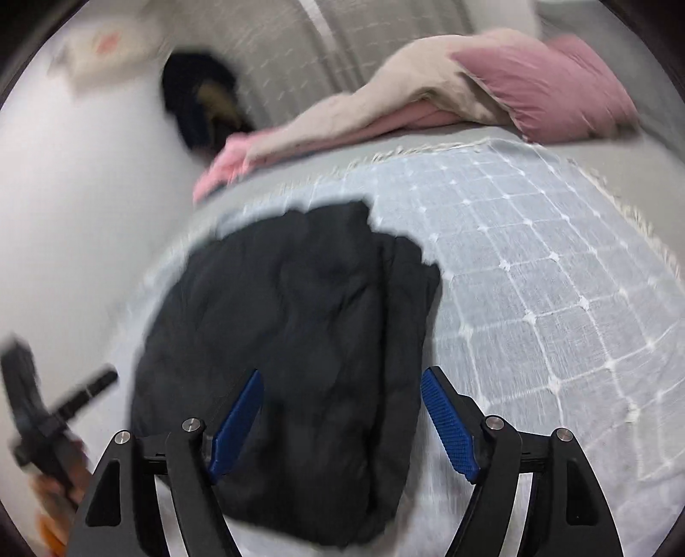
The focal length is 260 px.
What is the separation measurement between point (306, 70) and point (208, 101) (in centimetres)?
73.7

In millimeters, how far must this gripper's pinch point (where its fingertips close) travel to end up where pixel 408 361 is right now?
66

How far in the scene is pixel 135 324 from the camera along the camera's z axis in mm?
462

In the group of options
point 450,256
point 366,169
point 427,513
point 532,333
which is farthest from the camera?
point 366,169

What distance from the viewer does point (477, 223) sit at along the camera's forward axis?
297 mm

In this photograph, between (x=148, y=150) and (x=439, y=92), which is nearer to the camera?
(x=439, y=92)

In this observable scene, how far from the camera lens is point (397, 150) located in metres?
0.540

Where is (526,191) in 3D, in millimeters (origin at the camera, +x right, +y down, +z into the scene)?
(282, -158, 306)

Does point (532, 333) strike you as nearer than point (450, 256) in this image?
Yes

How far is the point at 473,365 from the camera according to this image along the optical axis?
191mm

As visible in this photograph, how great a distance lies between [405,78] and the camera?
1.614ft

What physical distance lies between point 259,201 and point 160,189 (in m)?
1.180

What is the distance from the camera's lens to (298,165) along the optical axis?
2.319 feet

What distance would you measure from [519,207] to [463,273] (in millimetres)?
157

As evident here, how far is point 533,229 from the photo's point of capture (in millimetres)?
255

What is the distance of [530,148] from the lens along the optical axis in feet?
1.224

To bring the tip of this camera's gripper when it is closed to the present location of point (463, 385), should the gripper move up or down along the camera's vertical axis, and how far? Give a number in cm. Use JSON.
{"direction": "down", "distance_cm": 3.5}

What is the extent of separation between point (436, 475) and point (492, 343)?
0.389ft

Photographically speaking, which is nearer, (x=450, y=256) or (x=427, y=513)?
(x=427, y=513)

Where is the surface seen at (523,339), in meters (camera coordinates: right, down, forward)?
(0.156, 0.038, 0.184)

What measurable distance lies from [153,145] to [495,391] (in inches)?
77.35

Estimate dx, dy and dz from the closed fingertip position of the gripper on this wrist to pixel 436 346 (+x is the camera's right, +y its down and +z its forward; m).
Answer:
(0.081, 0.009, 0.087)

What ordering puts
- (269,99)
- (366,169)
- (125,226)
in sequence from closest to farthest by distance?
(366,169)
(125,226)
(269,99)

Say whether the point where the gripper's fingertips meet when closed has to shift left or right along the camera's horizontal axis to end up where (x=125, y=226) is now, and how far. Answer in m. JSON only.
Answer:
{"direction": "left", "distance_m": 1.137}

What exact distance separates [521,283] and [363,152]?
1.731 ft

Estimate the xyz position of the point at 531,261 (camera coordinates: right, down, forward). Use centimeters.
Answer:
(20.4, -3.6, 22.8)

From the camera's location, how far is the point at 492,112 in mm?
450
